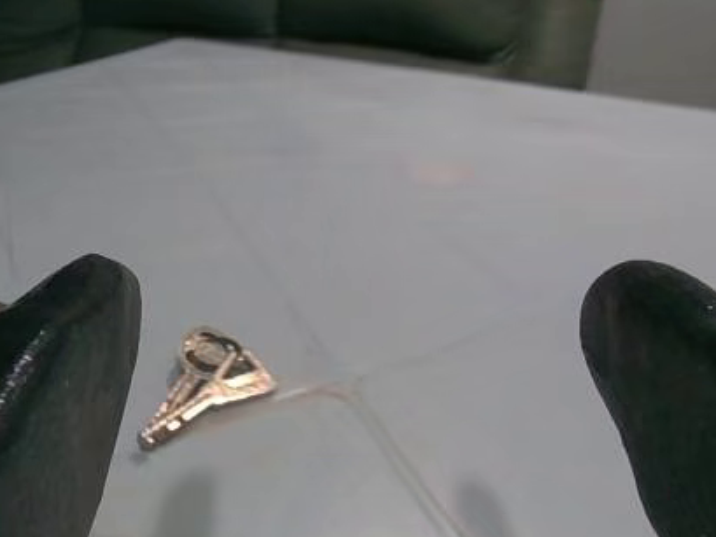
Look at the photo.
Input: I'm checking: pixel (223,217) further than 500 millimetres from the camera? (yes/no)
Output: No.
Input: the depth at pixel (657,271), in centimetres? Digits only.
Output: 9.4
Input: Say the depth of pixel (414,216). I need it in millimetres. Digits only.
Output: 391
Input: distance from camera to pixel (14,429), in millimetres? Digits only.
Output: 60
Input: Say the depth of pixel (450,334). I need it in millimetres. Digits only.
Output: 281
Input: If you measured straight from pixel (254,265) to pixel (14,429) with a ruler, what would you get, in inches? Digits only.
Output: 10.1
